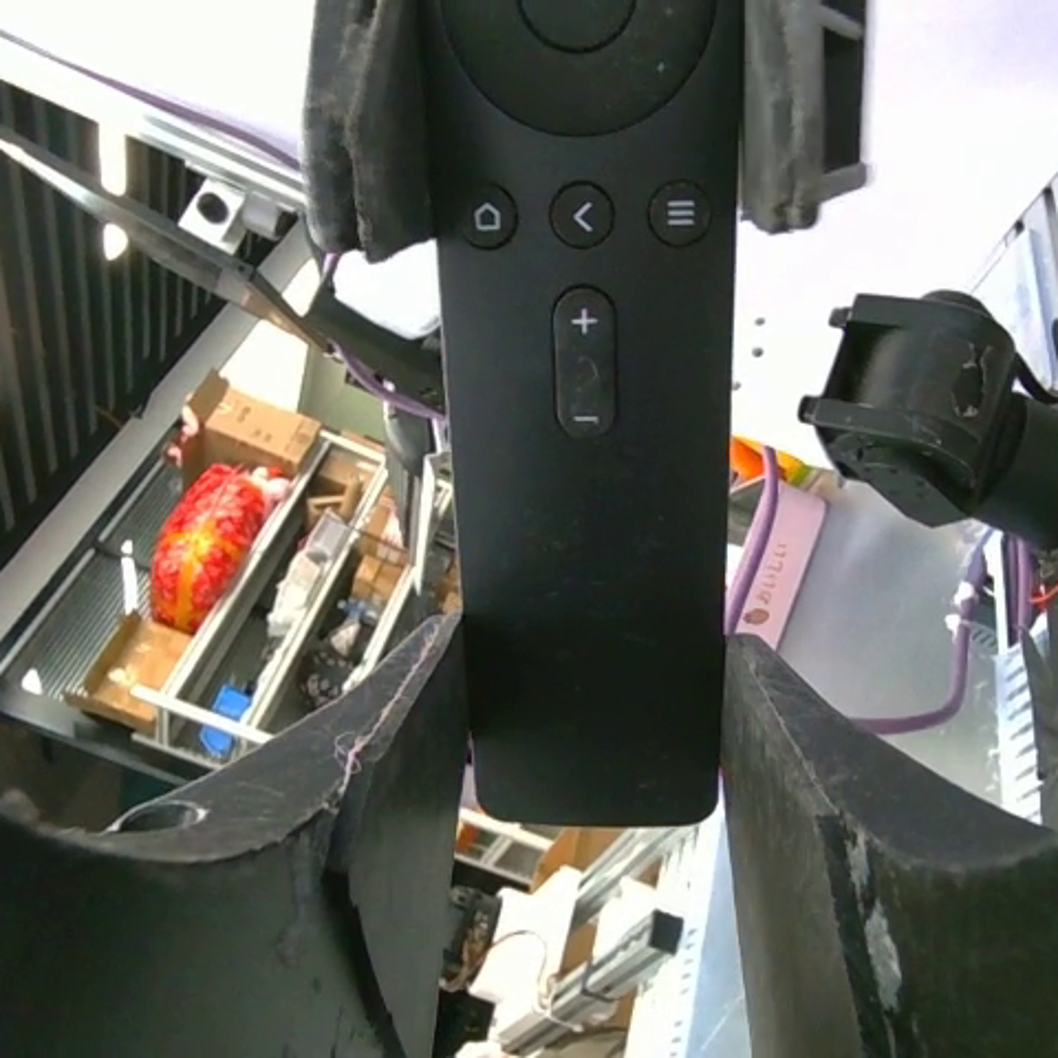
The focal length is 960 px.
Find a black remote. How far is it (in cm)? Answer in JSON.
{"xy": [580, 93], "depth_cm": 10.4}
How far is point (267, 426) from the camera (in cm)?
411.5
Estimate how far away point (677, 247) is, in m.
0.11
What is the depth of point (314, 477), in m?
4.14
